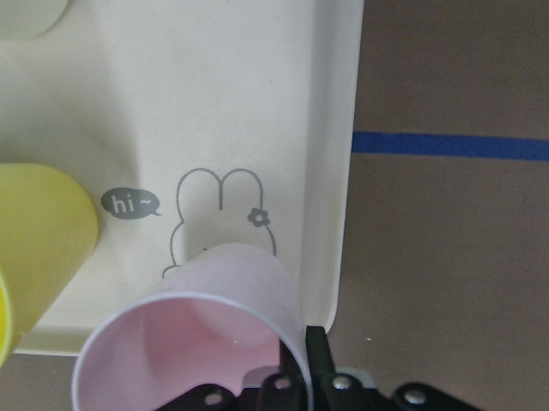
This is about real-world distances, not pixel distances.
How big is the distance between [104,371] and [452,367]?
181 millimetres

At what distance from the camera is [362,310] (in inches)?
8.33

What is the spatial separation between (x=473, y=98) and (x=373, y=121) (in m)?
0.046

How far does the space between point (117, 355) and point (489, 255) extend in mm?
178

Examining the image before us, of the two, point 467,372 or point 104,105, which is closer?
point 104,105

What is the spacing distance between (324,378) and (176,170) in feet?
0.386

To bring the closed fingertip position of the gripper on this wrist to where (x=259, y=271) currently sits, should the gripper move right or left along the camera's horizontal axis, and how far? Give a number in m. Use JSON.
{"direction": "left", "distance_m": 0.019}

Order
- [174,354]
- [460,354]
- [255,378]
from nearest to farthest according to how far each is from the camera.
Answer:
1. [255,378]
2. [174,354]
3. [460,354]

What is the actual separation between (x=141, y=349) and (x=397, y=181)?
136 mm

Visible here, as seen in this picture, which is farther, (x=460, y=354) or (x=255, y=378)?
(x=460, y=354)

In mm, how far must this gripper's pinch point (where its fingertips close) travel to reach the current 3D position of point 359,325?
63

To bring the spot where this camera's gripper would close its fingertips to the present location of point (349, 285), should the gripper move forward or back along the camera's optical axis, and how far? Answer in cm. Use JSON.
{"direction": "forward", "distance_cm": 4.7}

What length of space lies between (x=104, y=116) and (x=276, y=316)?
0.125m

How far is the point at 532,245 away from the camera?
0.200m

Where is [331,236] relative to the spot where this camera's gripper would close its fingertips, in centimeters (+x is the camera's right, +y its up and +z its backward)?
(1.4, 4.3, -3.4)

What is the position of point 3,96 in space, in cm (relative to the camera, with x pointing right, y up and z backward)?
(-12.5, 5.1, -18.1)

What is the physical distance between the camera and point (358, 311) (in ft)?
0.695

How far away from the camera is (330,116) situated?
0.180 metres

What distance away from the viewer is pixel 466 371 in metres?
0.221

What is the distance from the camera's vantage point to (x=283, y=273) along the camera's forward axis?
0.178 meters

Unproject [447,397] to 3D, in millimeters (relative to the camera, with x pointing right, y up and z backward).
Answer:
(45, -51, -106)

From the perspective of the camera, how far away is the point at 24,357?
22.3cm

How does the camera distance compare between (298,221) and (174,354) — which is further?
(298,221)

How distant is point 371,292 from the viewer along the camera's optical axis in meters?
0.209

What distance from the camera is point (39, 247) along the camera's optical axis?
0.452 ft

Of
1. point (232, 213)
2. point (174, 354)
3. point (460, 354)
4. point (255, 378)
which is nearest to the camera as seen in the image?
point (255, 378)

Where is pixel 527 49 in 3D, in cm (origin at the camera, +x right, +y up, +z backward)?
(11.1, 7.0, -17.5)
